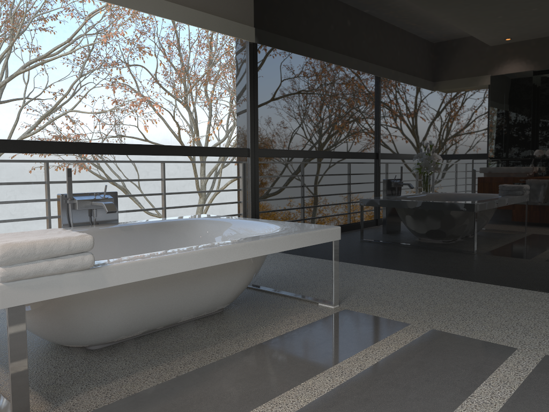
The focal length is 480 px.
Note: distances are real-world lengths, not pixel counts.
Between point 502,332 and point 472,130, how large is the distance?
1630 mm

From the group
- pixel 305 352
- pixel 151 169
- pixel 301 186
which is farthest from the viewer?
pixel 151 169

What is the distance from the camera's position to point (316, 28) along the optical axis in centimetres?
444

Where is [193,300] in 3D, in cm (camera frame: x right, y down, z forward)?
(-43, 52, 251)

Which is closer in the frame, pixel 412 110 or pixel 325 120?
pixel 412 110

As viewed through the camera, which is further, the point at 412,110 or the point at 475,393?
the point at 412,110

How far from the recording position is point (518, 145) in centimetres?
333

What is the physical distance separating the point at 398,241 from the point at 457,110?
1.14 m

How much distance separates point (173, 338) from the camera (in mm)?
2442

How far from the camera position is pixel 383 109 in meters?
4.02

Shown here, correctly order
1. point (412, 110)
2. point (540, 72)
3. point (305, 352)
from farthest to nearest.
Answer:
point (412, 110) → point (540, 72) → point (305, 352)

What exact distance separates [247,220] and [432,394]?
1.84m

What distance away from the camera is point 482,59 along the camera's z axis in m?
3.46

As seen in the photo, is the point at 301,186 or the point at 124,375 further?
the point at 301,186

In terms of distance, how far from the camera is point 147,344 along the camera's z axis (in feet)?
7.75

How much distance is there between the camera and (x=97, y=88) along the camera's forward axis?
17.6 ft

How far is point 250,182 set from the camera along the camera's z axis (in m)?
5.04

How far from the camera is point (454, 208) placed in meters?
3.66

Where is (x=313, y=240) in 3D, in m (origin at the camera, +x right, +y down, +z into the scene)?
(0.23, 0.23, 2.76)

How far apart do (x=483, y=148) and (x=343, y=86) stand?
1.37 meters

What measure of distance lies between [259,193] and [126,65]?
40.8 feet

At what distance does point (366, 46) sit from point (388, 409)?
318 cm

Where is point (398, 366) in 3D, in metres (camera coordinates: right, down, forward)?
(0.54, 0.72, 2.08)
